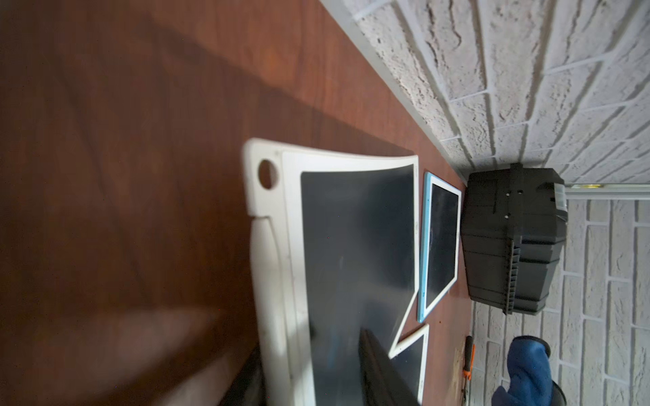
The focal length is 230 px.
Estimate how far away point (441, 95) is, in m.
0.281
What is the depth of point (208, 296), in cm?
8.8
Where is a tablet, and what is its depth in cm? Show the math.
Location: (441, 202)
Edge pixels: (436, 303), (443, 180)
Apparent size = √((443 - 436)² + (303 - 180)²) = 123 px
Real size ≈ 18.5 cm
Distance = focal length · real size / apparent size = 230 · 18.5 / 123 = 34.6 cm
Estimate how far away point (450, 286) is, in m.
0.448
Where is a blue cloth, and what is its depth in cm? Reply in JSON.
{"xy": [529, 368], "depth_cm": 47.8}
